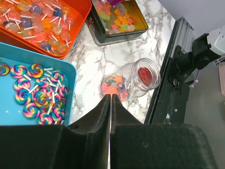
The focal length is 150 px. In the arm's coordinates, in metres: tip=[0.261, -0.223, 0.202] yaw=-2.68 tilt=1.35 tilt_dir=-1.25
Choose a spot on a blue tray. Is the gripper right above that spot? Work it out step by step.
Blue tray: pixel (8, 107)
Going straight down, the gripper lands at: (69, 119)
Error right in the picture ≈ -0.095 m
Error up in the picture ≈ 0.015 m
Picture right, in the arm's axes = (cos(yaw), sin(yaw)) = (cos(-2.68), sin(-2.68)) = (-0.895, -0.445)
Picture up, in the arm's axes = (-sin(yaw), cos(yaw)) = (0.445, -0.895)
Move = error right × picture right + error up × picture up = -0.095 × (-0.895, -0.445) + 0.015 × (0.445, -0.895) = (0.092, 0.029) m
Goal = tip + move = (0.261, -0.223) + (0.092, 0.029) = (0.353, -0.194) m
Length of the move = √(0.092² + 0.029²) = 0.096 m
Lined up (within 0.02 m)? 0.096 ≥ 0.02, so no
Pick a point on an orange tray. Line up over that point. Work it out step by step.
Orange tray: pixel (36, 16)
Going straight down, the gripper lands at: (69, 119)
Error right in the picture ≈ -0.095 m
Error up in the picture ≈ 0.207 m
Picture right, in the arm's axes = (cos(yaw), sin(yaw)) = (cos(-2.68), sin(-2.68)) = (-0.895, -0.445)
Picture up, in the arm's axes = (-sin(yaw), cos(yaw)) = (0.445, -0.895)
Move = error right × picture right + error up × picture up = -0.095 × (-0.895, -0.445) + 0.207 × (0.445, -0.895) = (0.177, -0.143) m
Goal = tip + move = (0.261, -0.223) + (0.177, -0.143) = (0.438, -0.366) m
Length of the move = √(0.177² + (-0.143)²) = 0.228 m
Lined up before the move (within 0.02 m)? 0.228 ≥ 0.02, so no
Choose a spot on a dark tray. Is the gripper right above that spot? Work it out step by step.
Dark tray: pixel (118, 20)
Going straight down, the gripper lands at: (69, 119)
Error right in the picture ≈ 0.114 m
Error up in the picture ≈ 0.308 m
Picture right, in the arm's axes = (cos(yaw), sin(yaw)) = (cos(-2.68), sin(-2.68)) = (-0.895, -0.445)
Picture up, in the arm's axes = (-sin(yaw), cos(yaw)) = (0.445, -0.895)
Move = error right × picture right + error up × picture up = 0.114 × (-0.895, -0.445) + 0.308 × (0.445, -0.895) = (0.035, -0.326) m
Goal = tip + move = (0.261, -0.223) + (0.035, -0.326) = (0.296, -0.549) m
Length of the move = √(0.035² + (-0.326)²) = 0.328 m
Lined up (within 0.02 m)? 0.328 ≥ 0.02, so no
